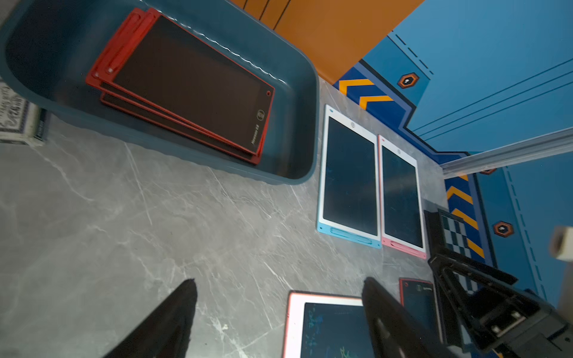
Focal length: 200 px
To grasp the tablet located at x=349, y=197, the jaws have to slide right.
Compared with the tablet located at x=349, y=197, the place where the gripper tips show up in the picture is lower.
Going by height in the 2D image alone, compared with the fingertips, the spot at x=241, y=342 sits lower.
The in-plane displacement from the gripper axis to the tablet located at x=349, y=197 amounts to 6 in right and 6 in down.
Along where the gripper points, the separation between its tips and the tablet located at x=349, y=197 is 12 in.
